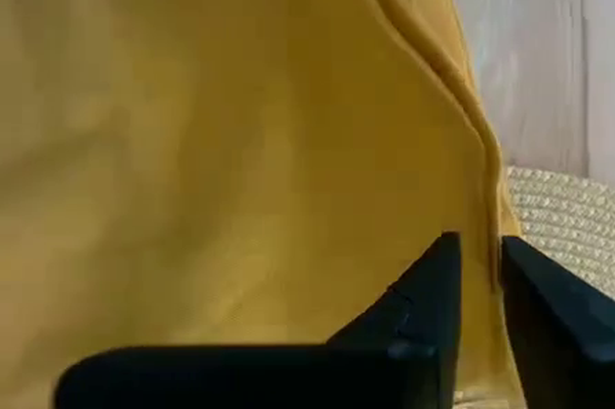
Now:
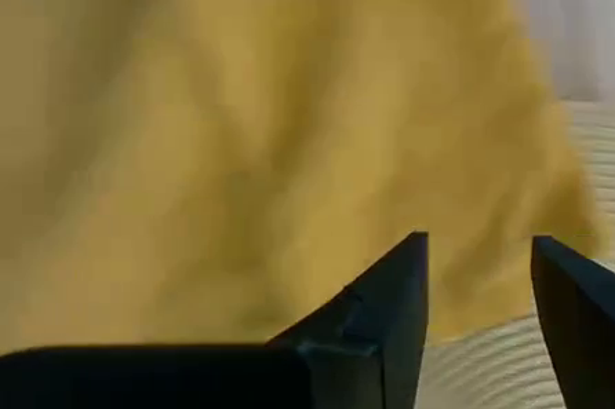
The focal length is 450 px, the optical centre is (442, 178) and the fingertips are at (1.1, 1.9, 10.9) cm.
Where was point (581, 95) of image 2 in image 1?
[557, 168]
